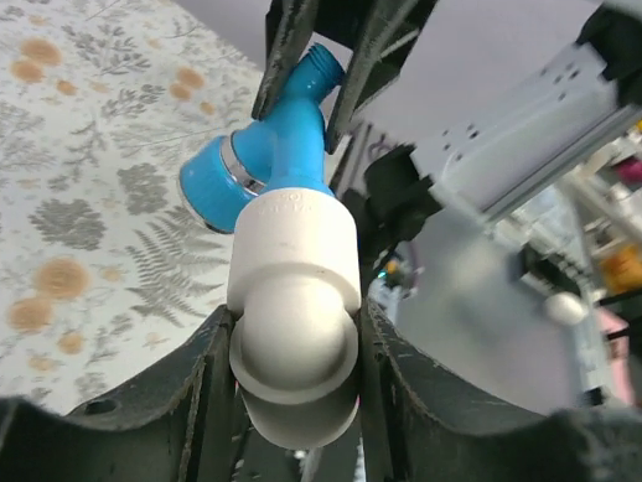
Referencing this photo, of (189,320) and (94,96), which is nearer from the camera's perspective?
(189,320)

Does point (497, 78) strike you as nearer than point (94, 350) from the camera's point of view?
No

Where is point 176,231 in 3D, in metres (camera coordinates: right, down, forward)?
(-0.149, -0.010, 0.497)

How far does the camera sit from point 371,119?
2.839 ft

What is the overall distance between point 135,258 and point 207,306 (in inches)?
3.21

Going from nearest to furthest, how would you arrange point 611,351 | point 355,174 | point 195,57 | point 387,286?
point 387,286 < point 195,57 < point 355,174 < point 611,351

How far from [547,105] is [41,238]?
0.477 metres

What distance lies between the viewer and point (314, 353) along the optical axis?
0.114m

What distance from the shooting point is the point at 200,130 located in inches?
23.82

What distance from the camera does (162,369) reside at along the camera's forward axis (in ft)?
0.304

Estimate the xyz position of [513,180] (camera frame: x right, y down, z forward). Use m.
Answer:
(0.336, -0.106, 0.859)

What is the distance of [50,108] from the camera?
0.491 m

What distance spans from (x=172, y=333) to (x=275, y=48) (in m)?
0.316

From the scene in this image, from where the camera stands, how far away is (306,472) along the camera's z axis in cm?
42.4

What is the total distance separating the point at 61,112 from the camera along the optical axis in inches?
19.56

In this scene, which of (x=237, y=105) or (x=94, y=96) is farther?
(x=237, y=105)

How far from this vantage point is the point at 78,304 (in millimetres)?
397

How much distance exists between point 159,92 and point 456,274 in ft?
1.626

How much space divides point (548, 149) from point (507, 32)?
205 millimetres

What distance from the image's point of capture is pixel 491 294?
77.4 centimetres

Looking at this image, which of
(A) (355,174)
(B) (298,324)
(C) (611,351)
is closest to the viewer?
(B) (298,324)

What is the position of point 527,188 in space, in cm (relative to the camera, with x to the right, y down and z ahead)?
(35.8, -9.0, 85.4)

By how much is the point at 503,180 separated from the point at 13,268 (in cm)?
75.5
